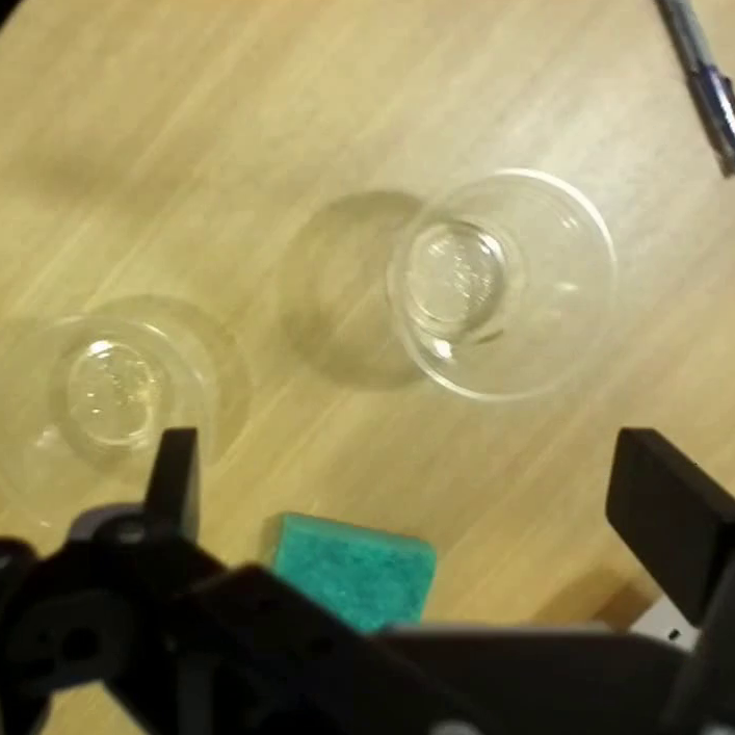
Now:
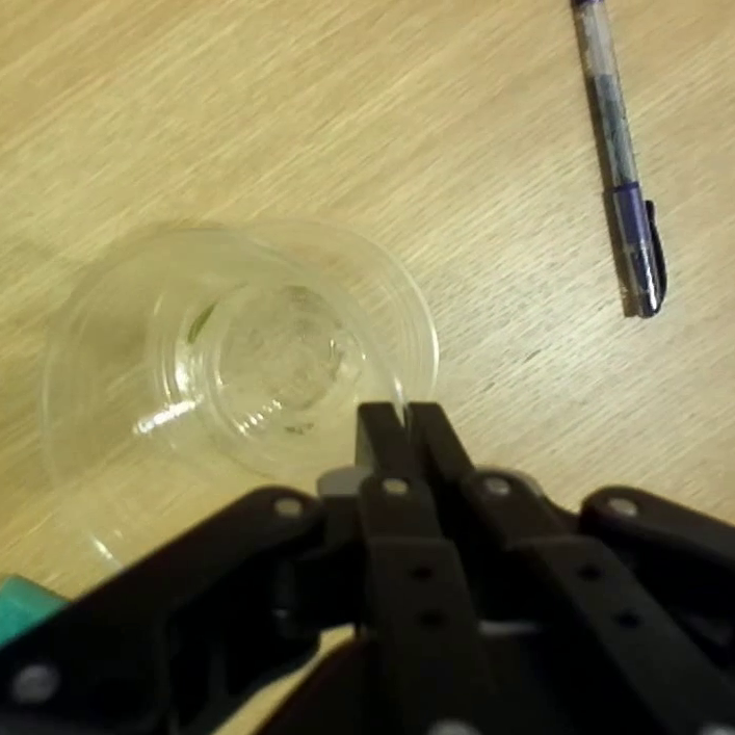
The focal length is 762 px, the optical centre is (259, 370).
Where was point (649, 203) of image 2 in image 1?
[726, 79]
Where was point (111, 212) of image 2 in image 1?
[290, 205]
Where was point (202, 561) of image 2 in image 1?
on the gripper
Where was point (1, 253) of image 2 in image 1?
[209, 263]
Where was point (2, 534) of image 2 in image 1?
[263, 489]
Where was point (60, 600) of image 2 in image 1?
[329, 521]
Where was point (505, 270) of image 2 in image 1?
[619, 167]
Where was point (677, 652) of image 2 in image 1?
on the gripper
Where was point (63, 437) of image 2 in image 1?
[293, 398]
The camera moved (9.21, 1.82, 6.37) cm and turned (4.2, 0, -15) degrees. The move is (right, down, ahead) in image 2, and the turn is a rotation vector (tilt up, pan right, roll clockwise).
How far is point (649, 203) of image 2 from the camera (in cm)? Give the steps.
Match in image 1: (726, 79)
Lens distortion: small
With the camera's turn undone = (726, 79) rotated by (-4.2, 0, 15) degrees = (768, 268)
Shift in x = 768 - 649 = 119 px
Pixels from centre = 768 - 259 = 509 px
Depth = (focal length × move right - pixels from centre × move ahead) / shift = (762 × 9.21 - 509 × 6.37) / 119 = (7018.02 - 3242.33) / 119 = 3775.69 / 119 = 31.7 cm
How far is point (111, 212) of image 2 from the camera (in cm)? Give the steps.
Match in image 1: (290, 205)
Lens distortion: small
With the camera's turn undone = (290, 205) rotated by (-4.2, 0, 15) degrees = (324, 275)
Shift in x = 324 - 111 = 213 px
Pixels from centre = 324 - 259 = 65 px
Depth = (focal length × move right - pixels from centre × move ahead) / shift = (762 × 9.21 - 65 × 6.37) / 213 = (7018.02 - 414.05) / 213 = 6603.97 / 213 = 31.0 cm
